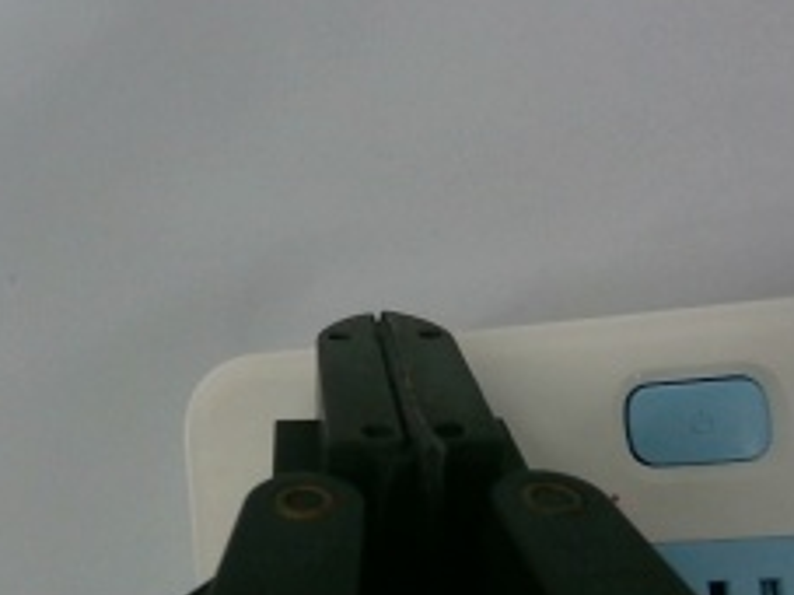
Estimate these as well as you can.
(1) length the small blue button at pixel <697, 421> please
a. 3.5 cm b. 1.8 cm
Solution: b
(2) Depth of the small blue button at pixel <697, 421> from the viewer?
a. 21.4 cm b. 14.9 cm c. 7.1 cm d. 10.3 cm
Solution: d
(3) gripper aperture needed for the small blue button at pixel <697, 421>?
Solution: 1.1 cm
